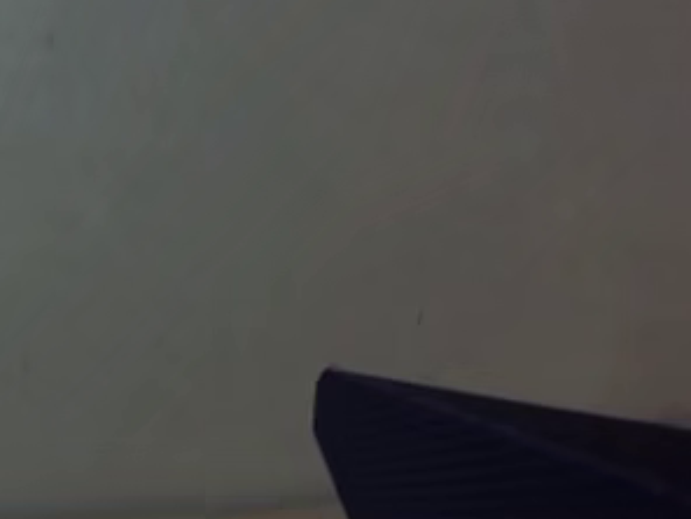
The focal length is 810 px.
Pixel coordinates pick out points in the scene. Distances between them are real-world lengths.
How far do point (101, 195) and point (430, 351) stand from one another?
316 mm

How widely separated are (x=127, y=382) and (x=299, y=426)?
0.154 m

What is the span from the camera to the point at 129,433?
627 mm

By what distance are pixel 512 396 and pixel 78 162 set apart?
0.449 metres

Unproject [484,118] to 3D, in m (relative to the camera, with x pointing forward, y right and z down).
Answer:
(0.694, 0.125, -0.118)

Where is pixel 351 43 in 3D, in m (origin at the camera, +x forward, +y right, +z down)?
(0.639, 0.009, -0.172)

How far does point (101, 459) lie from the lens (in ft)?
2.043

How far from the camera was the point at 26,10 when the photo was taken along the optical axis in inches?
21.23

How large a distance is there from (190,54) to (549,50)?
333mm

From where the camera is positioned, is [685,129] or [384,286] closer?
[384,286]

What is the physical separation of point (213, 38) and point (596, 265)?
42.4cm

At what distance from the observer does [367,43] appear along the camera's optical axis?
64.4cm

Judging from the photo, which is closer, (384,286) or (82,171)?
(82,171)

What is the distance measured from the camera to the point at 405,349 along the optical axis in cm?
70.1

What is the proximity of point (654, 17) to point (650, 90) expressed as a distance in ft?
0.237

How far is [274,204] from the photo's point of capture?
2.089 feet

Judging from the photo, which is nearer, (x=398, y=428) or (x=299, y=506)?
(x=398, y=428)

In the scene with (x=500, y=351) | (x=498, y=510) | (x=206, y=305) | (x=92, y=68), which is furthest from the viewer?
(x=500, y=351)

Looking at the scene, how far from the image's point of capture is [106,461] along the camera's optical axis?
2.048ft

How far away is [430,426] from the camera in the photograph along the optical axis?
0.086 meters

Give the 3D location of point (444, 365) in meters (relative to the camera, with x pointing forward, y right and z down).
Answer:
(0.719, 0.092, 0.094)

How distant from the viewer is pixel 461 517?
0.264 feet

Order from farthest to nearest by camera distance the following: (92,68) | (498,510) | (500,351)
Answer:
(500,351)
(92,68)
(498,510)
